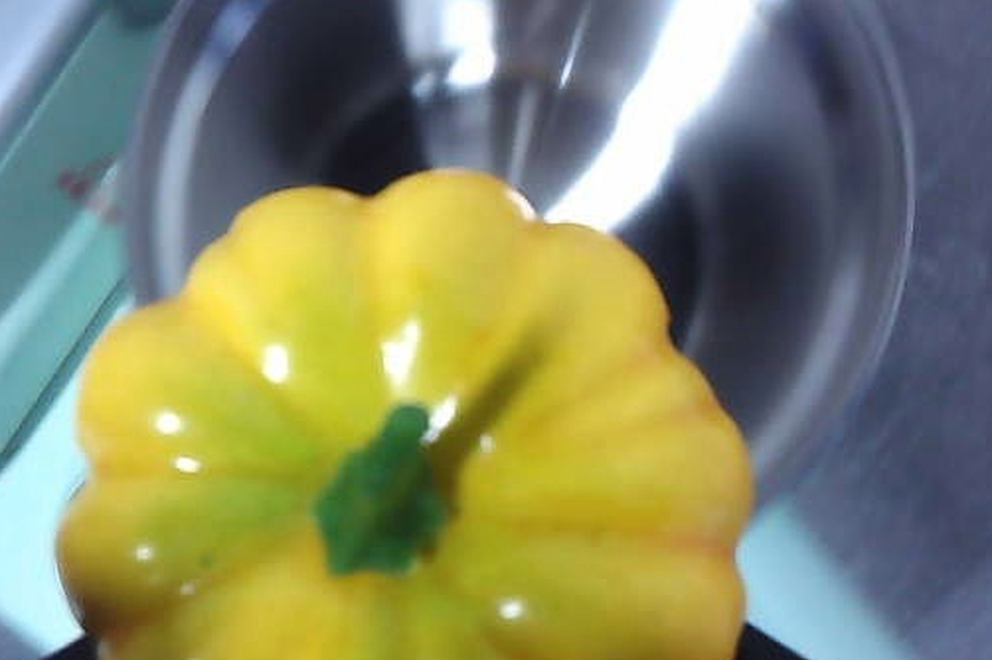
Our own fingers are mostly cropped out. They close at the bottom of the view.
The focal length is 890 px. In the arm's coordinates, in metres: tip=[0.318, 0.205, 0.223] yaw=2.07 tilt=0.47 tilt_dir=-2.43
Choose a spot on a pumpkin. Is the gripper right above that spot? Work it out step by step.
Pumpkin: at (404, 510)
Where the gripper would land: (424, 632)
Gap right in the image ≈ 0.002 m
Gap up in the image ≈ 0.017 m
Image right, in the arm's axes = (cos(yaw), sin(yaw)) = (cos(2.07), sin(2.07)) = (-0.479, 0.878)
Image up, in the arm's axes = (-sin(yaw), cos(yaw)) = (-0.878, -0.479)
Move = gap right · image right + gap up · image up = 0.002 · (-0.479, 0.878) + 0.017 · (-0.878, -0.479) = (-0.016, -0.006) m
Target = tip + move = (0.318, 0.205) + (-0.016, -0.006) = (0.302, 0.199) m
Length of the move = √((-0.016)² + (-0.006)²) = 0.017 m
Lined up (within 0.02 m)? 0.017 < 0.02, so yes
